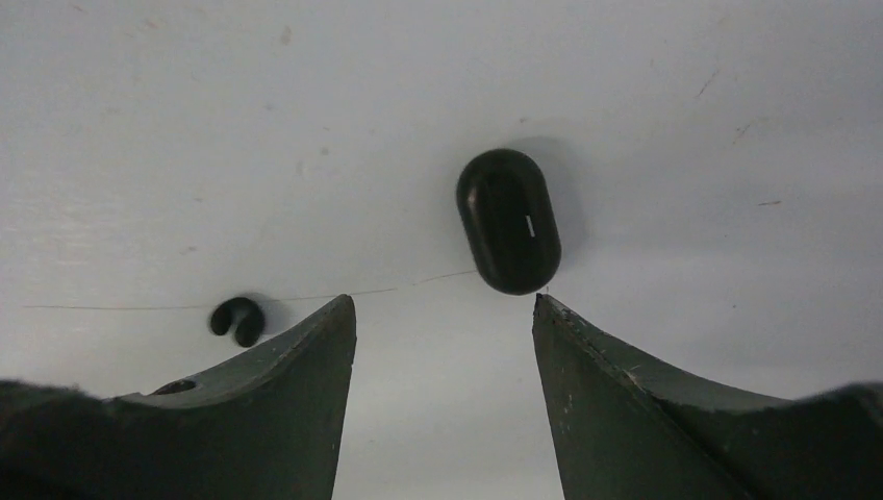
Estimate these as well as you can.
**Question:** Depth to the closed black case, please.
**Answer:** about 19.1 cm

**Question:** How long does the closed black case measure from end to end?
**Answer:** about 6.5 cm

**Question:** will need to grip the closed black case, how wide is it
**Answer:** about 3.9 cm

